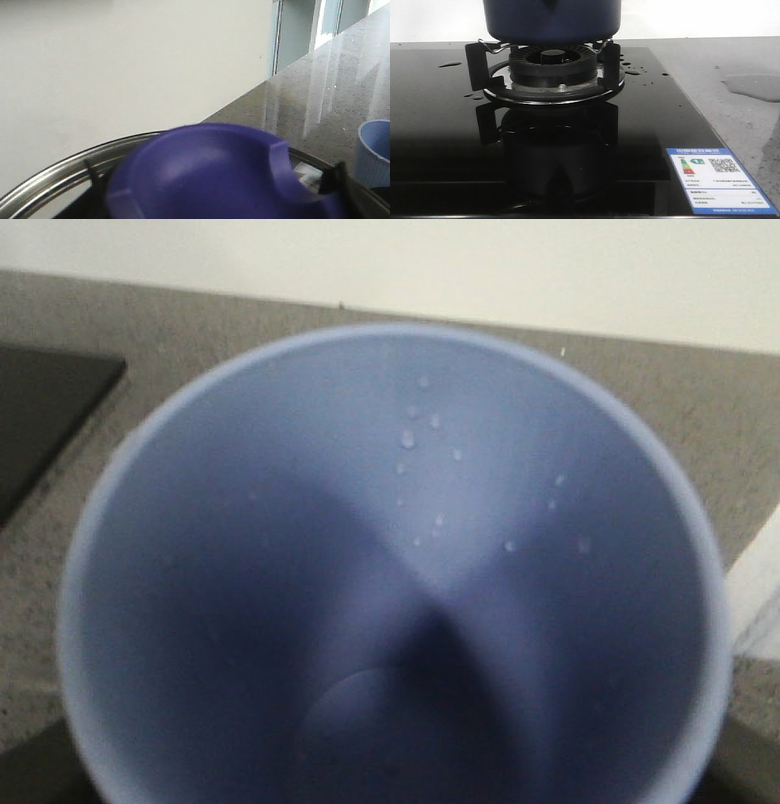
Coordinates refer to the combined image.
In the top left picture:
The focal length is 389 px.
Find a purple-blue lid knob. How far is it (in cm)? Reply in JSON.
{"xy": [227, 212], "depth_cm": 9.5}
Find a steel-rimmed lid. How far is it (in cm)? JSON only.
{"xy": [21, 197], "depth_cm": 17.3}
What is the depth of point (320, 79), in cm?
87.4
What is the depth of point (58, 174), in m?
0.18
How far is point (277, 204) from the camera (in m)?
0.10
